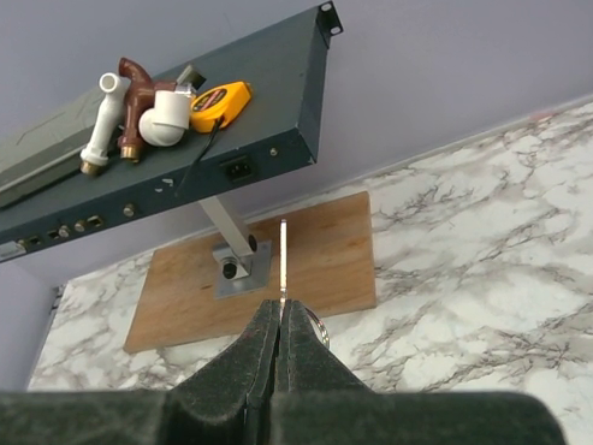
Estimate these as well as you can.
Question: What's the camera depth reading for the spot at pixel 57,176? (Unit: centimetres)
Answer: 55.4

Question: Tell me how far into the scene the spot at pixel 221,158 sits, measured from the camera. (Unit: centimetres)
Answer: 43.9

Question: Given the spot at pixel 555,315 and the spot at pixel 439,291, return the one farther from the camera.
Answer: spot at pixel 439,291

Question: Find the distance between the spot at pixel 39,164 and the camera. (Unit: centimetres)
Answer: 54.3

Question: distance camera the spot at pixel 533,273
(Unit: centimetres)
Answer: 58.3

